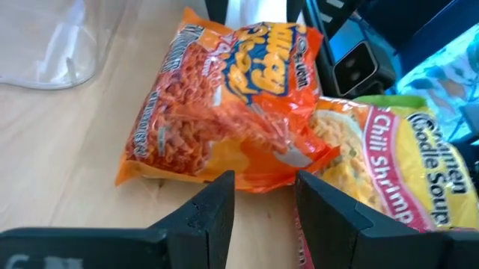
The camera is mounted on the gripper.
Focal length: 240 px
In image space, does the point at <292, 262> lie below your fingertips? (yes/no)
Yes

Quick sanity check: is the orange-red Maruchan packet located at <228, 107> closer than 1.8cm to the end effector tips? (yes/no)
No

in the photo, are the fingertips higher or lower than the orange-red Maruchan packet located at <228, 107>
Lower

